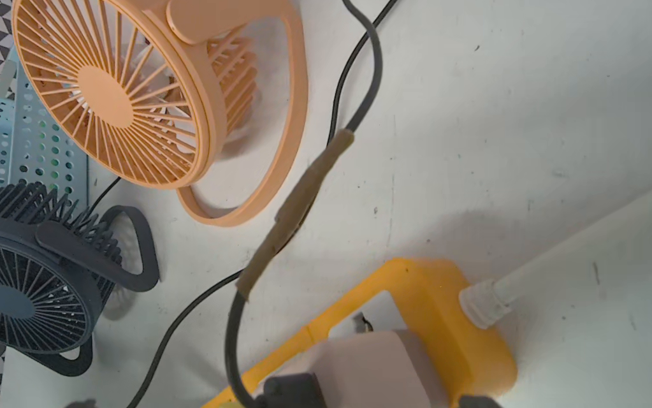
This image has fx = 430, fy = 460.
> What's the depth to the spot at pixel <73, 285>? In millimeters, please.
274 millimeters
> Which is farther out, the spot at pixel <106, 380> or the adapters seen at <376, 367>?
the spot at pixel <106, 380>
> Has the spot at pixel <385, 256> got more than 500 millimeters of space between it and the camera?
no
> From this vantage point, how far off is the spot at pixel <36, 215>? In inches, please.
10.8 inches
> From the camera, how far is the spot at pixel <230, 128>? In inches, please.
9.5 inches
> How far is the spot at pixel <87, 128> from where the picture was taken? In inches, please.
9.3 inches
